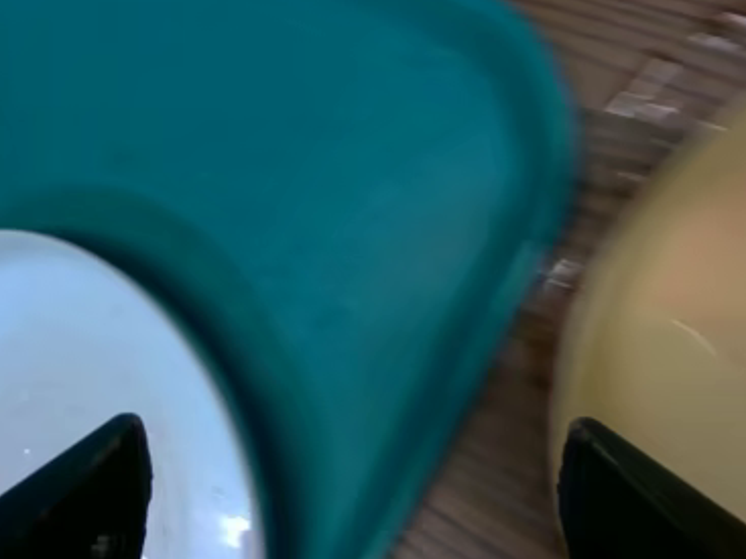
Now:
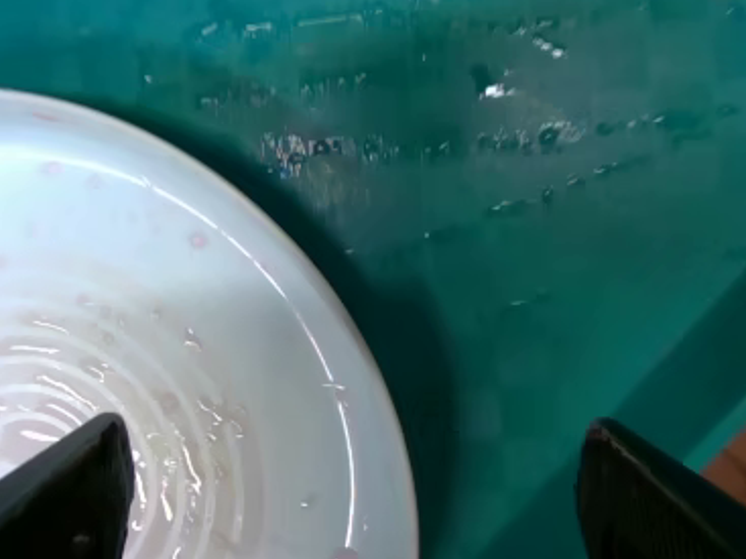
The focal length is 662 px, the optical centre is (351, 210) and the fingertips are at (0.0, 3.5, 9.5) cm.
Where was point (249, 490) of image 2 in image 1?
[178, 490]
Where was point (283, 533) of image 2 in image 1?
[203, 522]
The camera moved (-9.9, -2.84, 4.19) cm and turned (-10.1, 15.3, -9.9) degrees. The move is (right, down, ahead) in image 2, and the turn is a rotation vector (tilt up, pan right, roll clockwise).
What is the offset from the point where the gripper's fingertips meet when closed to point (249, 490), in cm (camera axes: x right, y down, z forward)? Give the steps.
Same point in image 1: (178, 490)
Lens distortion: small
Corrected for the turn = (178, 490) rotated by (10.1, -15.3, 9.9) degrees = (-54, 335)
Disparity in x = -54 − 249 = -303 px
Pixels from centre = -54 − 351 = -405 px
Depth = (focal length × move right − pixels from centre × move ahead) ÷ disparity = (662 × (-9.9) − (-405) × 4.19) ÷ (-303) = (-6553.8 − (-1696.95)) ÷ (-303) = -4856.85 ÷ (-303) = 16.0 cm
Right of the camera = (x − centre x) × depth ÷ focal length = (249 − 351) × 16.0 ÷ 662 = -2.5 cm
Down from the camera = (y − centre y) × depth ÷ focal length = (490 − 210) × 16.0 ÷ 662 = 6.8 cm
From the fingertips = (right, down, depth) − fingertips = (-2.5, 6.8, 16.0) − (0.0, 3.5, 9.5) = (-2.5, 3.3, 6.5) cm
Would closing now pinch that exact spot? no
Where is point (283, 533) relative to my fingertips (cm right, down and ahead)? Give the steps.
Same point in image 1: (203, 522)
Lens distortion: small
Corrected for the turn = (203, 522) rotated by (10.1, -15.3, 9.9) degrees = (-28, 368)
Disparity in x = -28 − 283 = -311 px
Pixels from centre = -28 − 351 = -379 px
Depth = (focal length × move right − pixels from centre × move ahead) ÷ disparity = (662 × (-9.9) − (-379) × 4.19) ÷ (-311) = (-6553.8 − (-1588.01)) ÷ (-311) = -4965.79 ÷ (-311) = 16.0 cm
Right of the camera = (x − centre x) × depth ÷ focal length = (283 − 351) × 16.0 ÷ 662 = -1.6 cm
Down from the camera = (y − centre y) × depth ÷ focal length = (533 − 210) × 16.0 ÷ 662 = 7.8 cm
From the fingertips = (right, down, depth) − fingertips = (-1.6, 7.8, 16.0) − (0.0, 3.5, 9.5) = (-1.6, 4.3, 6.5) cm
Would closing now pinch that exact spot? no
